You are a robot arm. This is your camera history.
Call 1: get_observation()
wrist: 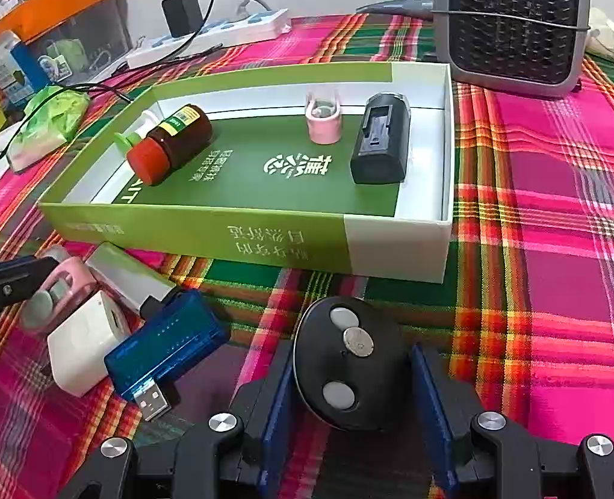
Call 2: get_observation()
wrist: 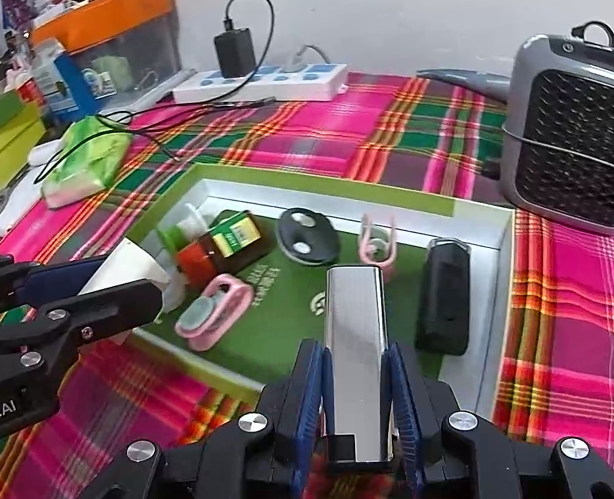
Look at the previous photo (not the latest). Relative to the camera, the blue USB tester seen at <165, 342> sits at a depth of 5.3 in.
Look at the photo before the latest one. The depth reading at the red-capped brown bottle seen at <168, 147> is 8.5 in.
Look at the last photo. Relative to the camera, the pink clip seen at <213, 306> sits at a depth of 7.8 in.
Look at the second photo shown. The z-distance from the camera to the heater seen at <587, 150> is 6.9 in.
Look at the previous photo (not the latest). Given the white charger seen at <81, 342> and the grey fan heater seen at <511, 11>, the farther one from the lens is the grey fan heater.
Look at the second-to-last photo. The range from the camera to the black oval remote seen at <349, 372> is 4.1 in.
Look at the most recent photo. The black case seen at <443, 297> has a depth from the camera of 6.9 in.
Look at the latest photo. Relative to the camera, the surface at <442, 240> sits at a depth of 8.1 in.
